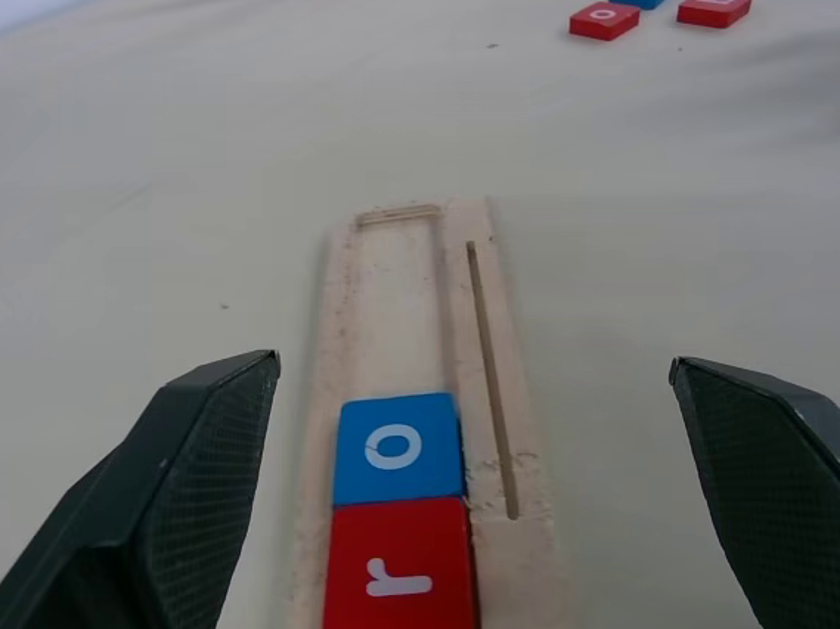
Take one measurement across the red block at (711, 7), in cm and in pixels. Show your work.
Actual size ≈ 4.1 cm
Edges: (681, 5), (747, 11)
Size in pixels = √((747 − 681)² + (11 − 5)²) = 66 px
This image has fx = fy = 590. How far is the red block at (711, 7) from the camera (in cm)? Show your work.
Distance from the camera = focal length × actual size ÷ size in pixels = 590 × 4.1 ÷ 66 = 36.7 cm
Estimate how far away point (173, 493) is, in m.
0.063
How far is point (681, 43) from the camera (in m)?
0.363
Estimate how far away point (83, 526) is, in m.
0.058
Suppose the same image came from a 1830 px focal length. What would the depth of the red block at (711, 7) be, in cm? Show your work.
Distance from the camera = focal length × actual size ÷ size in pixels = 1830 × 4.1 ÷ 66 = 113.7 cm
